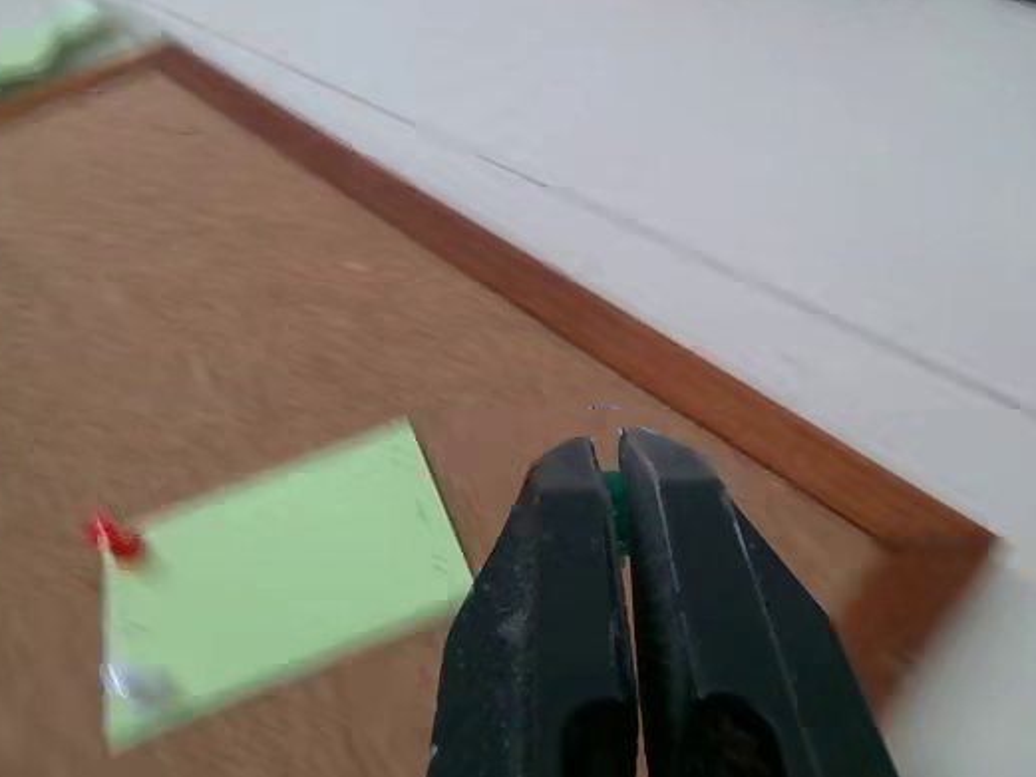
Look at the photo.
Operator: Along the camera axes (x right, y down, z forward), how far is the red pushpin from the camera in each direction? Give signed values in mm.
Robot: (-90, 37, 173)
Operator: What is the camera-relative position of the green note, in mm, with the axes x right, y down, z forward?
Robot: (-50, 41, 172)
